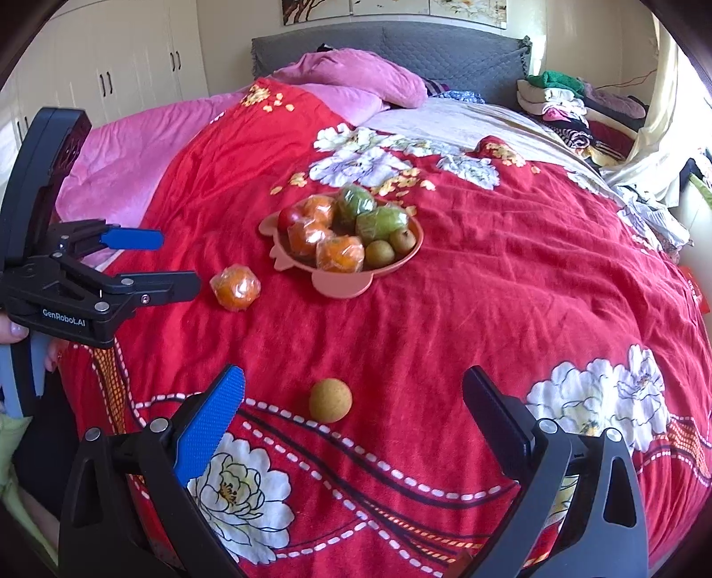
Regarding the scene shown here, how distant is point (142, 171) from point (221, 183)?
0.146 metres

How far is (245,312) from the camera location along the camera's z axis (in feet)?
0.695

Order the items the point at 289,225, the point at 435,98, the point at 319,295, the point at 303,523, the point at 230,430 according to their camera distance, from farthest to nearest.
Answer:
the point at 435,98
the point at 289,225
the point at 319,295
the point at 230,430
the point at 303,523

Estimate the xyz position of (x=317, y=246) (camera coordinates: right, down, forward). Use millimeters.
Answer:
(-30, -39, 227)

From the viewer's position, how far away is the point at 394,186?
1.084 ft

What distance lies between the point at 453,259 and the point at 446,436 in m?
0.152

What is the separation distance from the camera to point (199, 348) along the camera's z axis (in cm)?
19.1

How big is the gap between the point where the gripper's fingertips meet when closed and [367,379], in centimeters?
4.2

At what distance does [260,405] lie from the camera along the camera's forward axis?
159mm

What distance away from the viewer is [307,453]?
139mm

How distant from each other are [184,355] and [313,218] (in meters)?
0.169

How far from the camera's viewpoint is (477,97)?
4.279 ft

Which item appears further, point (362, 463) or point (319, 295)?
point (319, 295)

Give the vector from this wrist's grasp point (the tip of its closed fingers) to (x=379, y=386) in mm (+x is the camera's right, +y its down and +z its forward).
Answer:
(15, 22, 32)

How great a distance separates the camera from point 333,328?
0.195 meters

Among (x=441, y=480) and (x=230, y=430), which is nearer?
(x=441, y=480)

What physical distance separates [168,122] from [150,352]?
1.446 feet

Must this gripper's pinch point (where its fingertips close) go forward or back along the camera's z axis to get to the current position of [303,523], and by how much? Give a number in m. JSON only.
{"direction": "back", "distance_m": 0.022}

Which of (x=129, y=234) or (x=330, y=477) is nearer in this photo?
(x=330, y=477)

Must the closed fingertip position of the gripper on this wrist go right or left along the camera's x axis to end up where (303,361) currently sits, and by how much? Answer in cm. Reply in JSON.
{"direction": "left", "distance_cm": 3.5}

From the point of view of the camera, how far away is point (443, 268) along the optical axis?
225mm

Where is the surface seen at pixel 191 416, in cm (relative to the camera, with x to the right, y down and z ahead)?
(-5.2, 4.0, 7.0)

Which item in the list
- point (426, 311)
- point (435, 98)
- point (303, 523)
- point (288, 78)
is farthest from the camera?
point (435, 98)

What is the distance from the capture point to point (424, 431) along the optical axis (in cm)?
13.7

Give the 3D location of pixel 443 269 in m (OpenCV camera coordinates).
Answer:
(0.078, -0.020, 0.224)

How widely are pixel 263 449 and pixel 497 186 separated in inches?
16.62

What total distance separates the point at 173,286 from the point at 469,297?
0.652 ft
